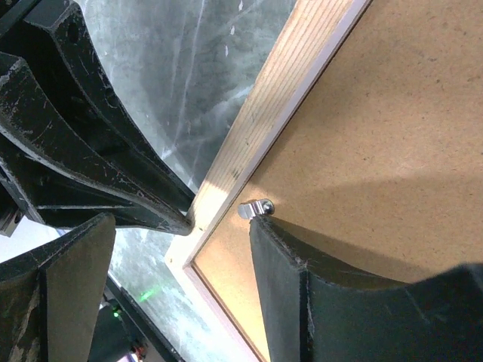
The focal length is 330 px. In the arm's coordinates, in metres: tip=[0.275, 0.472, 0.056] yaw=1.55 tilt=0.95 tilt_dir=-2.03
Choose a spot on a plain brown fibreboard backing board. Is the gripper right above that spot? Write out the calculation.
Plain brown fibreboard backing board: pixel (381, 173)
Going straight down, the gripper lands at: (219, 203)
Gap right in the image ≈ 0.064 m
Gap up in the image ≈ 0.041 m
Image right, in the arm's axes = (cos(yaw), sin(yaw)) = (cos(1.55), sin(1.55)) = (0.021, 1.000)
Image up, in the arm's axes = (-sin(yaw), cos(yaw)) = (-1.000, 0.021)
Move = gap right × image right + gap up × image up = 0.064 × (0.021, 1.000) + 0.041 × (-1.000, 0.021) = (-0.040, 0.065) m
Goal = tip + move = (0.275, 0.472) + (-0.040, 0.065) = (0.235, 0.537) m
Distance to move = √((-0.040)² + 0.065²) = 0.076 m
Lined up (within 0.02 m)? 0.076 ≥ 0.02, so no
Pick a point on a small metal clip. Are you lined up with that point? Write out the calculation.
Small metal clip: pixel (256, 207)
Going straight down, the gripper lands at: (219, 203)
Gap right in the image ≈ 0.019 m
Gap up in the image ≈ 0.006 m
Image right, in the arm's axes = (cos(yaw), sin(yaw)) = (cos(1.55), sin(1.55)) = (0.021, 1.000)
Image up, in the arm's axes = (-sin(yaw), cos(yaw)) = (-1.000, 0.021)
Move = gap right × image right + gap up × image up = 0.019 × (0.021, 1.000) + 0.006 × (-1.000, 0.021) = (-0.006, 0.019) m
Goal = tip + move = (0.275, 0.472) + (-0.006, 0.019) = (0.269, 0.491) m
Distance to move = √((-0.006)² + 0.019²) = 0.01992 m
Lined up (within 0.02 m)? 0.01992 < 0.02, so yes
